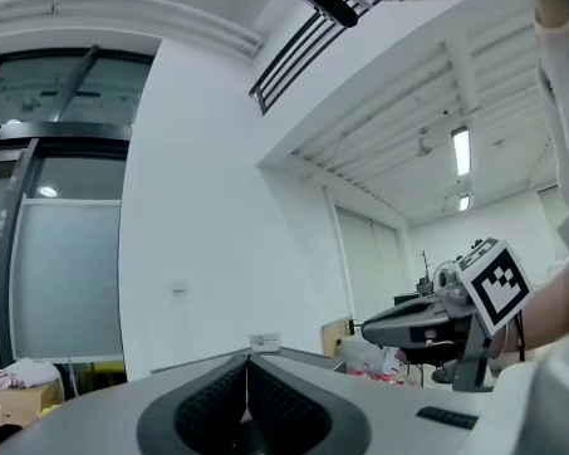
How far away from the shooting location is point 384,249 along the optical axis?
152.15 inches

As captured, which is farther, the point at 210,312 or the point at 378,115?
the point at 378,115

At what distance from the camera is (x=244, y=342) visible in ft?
3.908

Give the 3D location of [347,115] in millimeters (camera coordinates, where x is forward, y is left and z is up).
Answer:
(1797, -638, 1105)

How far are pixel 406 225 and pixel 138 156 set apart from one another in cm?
557.8

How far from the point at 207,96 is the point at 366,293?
3.363 m

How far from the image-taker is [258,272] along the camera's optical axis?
58.28 inches

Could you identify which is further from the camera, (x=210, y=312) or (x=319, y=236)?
(x=319, y=236)

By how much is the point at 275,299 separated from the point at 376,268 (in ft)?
8.168

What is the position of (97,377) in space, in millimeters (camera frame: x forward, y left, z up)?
(745, 1461, -1173)

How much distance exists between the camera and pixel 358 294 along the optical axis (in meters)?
2.638

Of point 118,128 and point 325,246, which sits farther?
point 325,246

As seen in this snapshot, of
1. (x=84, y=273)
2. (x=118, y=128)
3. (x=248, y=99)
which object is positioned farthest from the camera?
(x=248, y=99)

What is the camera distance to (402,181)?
3063 mm

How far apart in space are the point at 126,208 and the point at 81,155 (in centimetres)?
95.6

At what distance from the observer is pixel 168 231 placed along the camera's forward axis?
3.647 ft

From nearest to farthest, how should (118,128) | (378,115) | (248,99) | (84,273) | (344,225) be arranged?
(84,273)
(118,128)
(378,115)
(248,99)
(344,225)

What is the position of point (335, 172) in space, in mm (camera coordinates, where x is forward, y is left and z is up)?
(2716, -730, 772)

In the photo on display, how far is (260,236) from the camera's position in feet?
5.308

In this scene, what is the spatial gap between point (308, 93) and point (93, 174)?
76.07 inches

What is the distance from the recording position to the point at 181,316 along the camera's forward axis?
0.976 m

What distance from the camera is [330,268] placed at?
7.069ft

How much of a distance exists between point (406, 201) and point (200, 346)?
14.448ft
